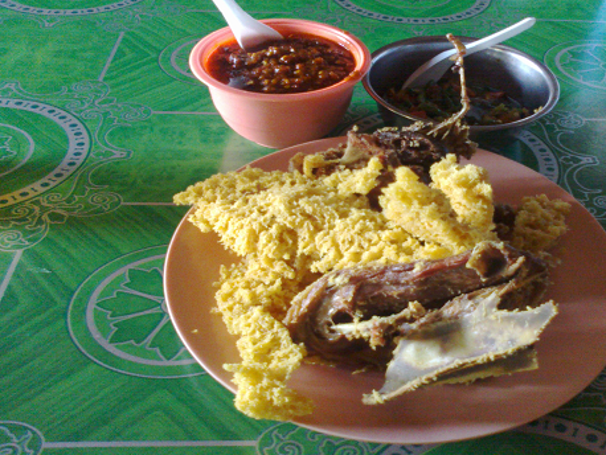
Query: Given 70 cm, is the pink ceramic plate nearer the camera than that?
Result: Yes
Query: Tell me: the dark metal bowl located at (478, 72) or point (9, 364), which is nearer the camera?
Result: point (9, 364)
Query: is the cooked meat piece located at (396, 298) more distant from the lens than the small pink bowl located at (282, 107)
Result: No
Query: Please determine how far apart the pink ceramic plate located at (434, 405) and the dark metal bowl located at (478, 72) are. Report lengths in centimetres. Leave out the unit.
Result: 28.7
